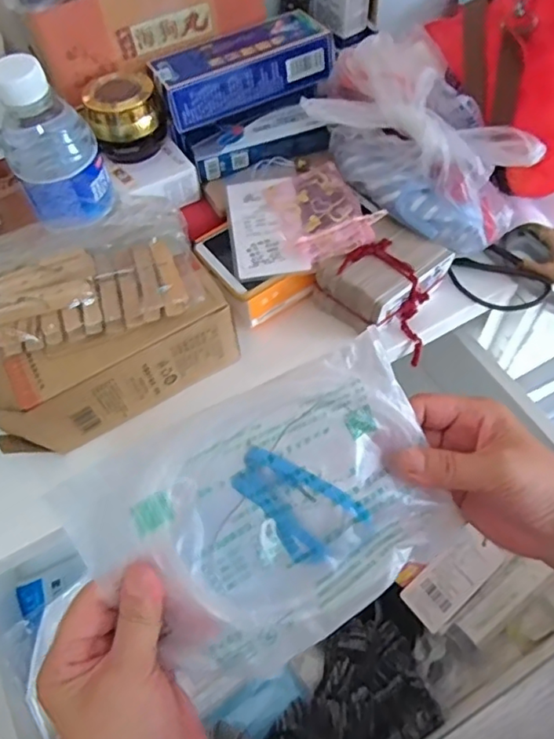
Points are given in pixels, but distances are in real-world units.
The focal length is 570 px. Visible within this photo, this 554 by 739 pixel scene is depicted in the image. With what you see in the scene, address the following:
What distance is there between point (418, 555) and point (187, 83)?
40.2 centimetres

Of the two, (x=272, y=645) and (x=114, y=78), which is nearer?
(x=272, y=645)

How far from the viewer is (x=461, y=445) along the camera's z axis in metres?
0.352

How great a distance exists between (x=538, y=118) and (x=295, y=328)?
0.855ft

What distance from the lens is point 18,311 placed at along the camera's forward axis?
0.408 metres

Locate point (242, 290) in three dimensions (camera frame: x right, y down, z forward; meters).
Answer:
(-0.028, -0.063, 0.460)

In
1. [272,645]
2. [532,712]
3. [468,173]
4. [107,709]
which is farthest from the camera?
[468,173]

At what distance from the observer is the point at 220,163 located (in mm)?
511

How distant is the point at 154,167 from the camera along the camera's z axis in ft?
1.625

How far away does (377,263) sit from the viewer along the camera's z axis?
471 millimetres

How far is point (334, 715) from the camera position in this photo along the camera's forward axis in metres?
0.426

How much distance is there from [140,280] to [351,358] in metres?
0.179

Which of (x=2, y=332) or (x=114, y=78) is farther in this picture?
(x=114, y=78)

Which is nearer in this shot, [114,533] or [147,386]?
[114,533]

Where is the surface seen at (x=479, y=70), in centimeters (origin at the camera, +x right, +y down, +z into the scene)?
(17.0, -25.0, 47.8)

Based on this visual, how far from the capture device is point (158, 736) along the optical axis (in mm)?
259

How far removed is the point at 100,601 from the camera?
0.292 meters

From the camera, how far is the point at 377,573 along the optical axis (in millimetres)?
317

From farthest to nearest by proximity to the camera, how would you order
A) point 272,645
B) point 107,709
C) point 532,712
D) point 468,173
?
point 468,173, point 532,712, point 272,645, point 107,709

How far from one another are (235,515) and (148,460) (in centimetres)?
5.4

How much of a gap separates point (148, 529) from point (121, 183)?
1.054 feet

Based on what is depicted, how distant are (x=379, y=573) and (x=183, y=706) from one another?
12.1cm

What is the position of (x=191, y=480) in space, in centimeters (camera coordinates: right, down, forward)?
(-4.5, 5.9, 30.2)
